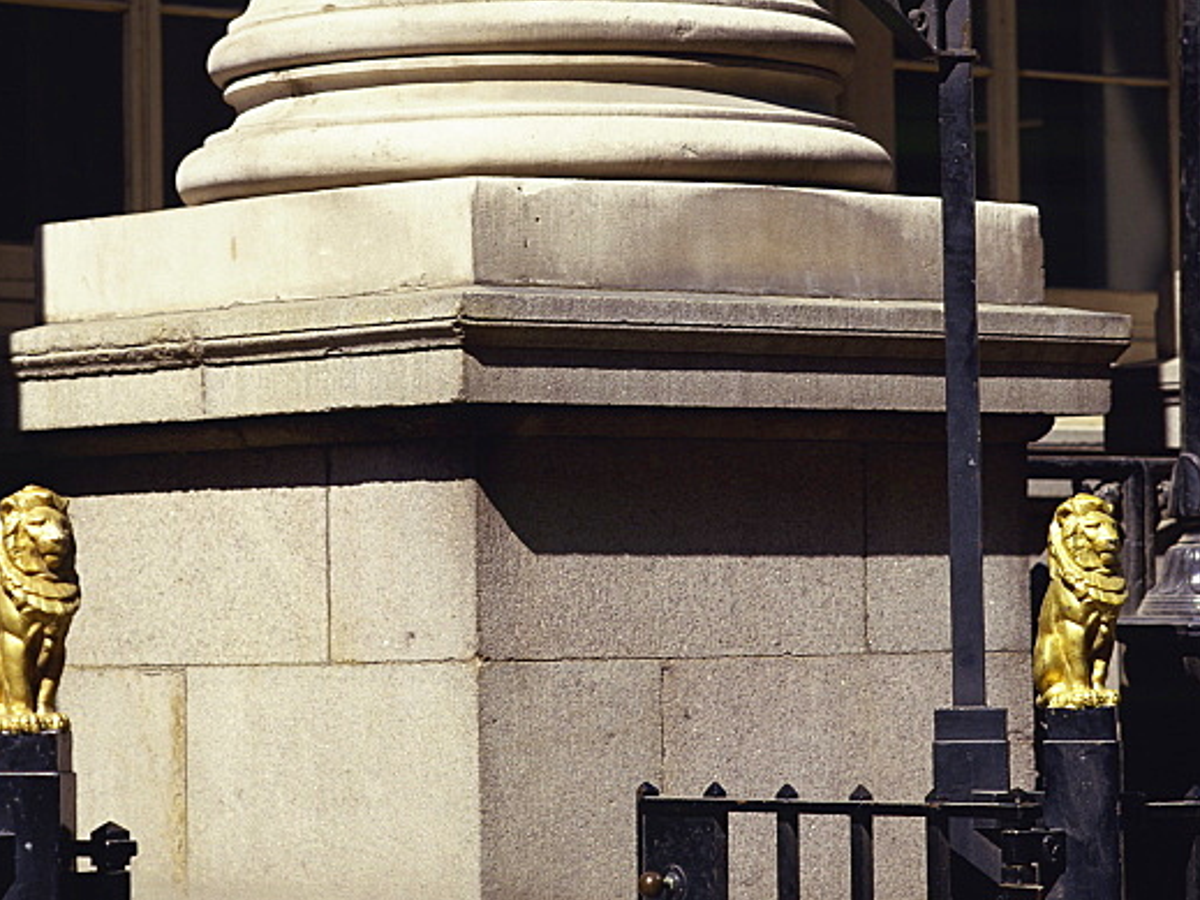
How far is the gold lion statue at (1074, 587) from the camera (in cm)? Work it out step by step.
Endpoints: (1092, 493), (1071, 709)
Real span: about 38.9 cm
Apparent span = sqrt((1092 - 1071)^2 + (709 - 493)^2) = 217 px
Focal length: about 8000 px
Distance = focal length * real span / apparent span = 8000 * 38.9 / 217 = 1434.1 cm
